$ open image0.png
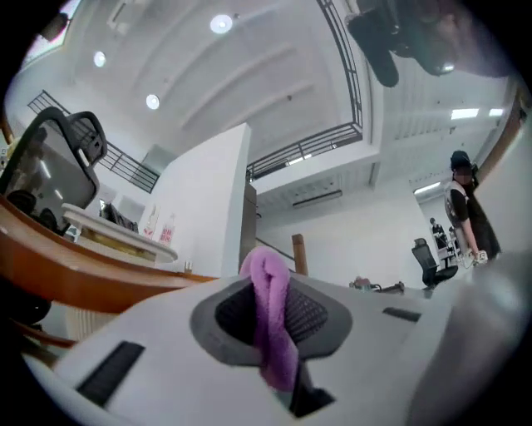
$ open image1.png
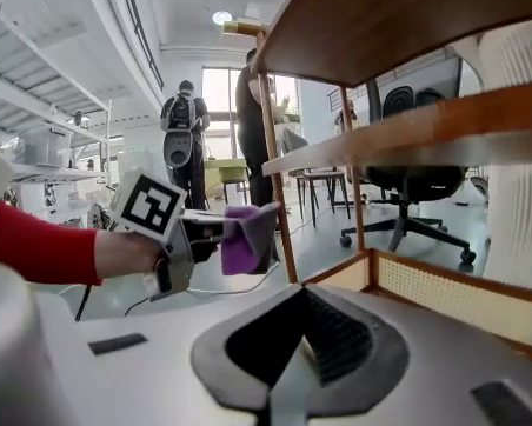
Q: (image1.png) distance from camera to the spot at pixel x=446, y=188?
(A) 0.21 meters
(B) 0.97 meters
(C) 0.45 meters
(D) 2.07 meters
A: (C)
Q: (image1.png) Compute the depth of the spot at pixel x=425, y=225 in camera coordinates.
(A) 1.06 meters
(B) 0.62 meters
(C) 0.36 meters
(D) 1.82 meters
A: (B)
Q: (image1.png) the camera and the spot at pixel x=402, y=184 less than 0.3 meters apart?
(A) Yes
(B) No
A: (B)
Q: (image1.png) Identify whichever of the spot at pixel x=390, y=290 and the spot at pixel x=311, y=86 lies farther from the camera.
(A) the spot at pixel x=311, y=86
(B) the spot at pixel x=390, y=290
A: (A)
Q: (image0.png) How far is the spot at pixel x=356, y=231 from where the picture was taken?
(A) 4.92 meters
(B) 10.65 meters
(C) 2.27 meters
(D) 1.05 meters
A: (C)
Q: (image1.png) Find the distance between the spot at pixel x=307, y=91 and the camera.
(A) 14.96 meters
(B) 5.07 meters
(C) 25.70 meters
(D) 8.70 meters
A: (B)
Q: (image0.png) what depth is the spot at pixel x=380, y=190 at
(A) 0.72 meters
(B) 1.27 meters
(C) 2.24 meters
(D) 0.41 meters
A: (C)
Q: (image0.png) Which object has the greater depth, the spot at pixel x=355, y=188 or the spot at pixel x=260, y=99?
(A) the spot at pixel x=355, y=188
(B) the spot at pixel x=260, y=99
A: (B)
